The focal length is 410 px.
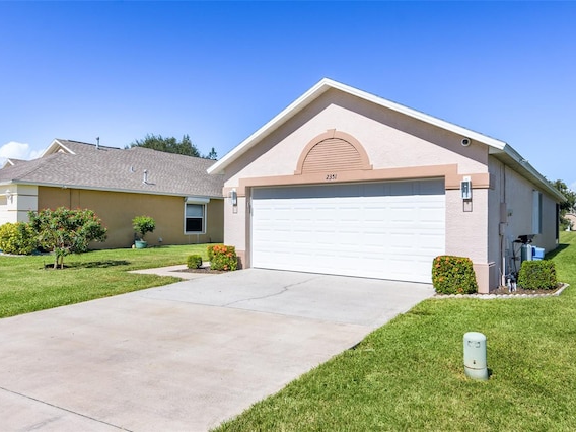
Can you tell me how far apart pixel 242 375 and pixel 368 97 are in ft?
27.5

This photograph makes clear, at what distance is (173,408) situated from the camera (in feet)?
12.6

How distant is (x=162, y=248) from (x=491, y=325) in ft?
57.8

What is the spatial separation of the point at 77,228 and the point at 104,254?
482 centimetres

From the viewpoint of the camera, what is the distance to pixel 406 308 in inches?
309

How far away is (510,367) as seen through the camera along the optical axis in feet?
15.4

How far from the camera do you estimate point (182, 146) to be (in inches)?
2465

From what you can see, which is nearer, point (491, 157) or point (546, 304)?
point (546, 304)

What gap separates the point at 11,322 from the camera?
6.95 meters

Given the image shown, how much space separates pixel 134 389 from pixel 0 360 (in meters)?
2.21

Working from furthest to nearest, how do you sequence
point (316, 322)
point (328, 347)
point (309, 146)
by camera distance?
point (309, 146), point (316, 322), point (328, 347)

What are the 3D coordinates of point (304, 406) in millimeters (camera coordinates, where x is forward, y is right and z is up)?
(3806, 154, -1754)

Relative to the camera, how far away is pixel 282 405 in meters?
3.83

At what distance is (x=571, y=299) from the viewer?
8.29 m

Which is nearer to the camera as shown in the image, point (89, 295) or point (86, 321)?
point (86, 321)

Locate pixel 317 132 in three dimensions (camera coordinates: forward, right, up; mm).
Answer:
(11973, 868, 2432)

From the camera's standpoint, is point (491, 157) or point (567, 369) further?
point (491, 157)

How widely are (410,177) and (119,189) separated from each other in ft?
51.3

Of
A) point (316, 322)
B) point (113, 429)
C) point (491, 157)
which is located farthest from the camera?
point (491, 157)

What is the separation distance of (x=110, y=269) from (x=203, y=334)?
27.1 feet

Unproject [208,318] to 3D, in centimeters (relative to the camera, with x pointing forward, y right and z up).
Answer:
(718, -139, -179)

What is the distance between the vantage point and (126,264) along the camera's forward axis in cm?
1464

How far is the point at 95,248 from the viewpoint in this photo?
20.2 meters
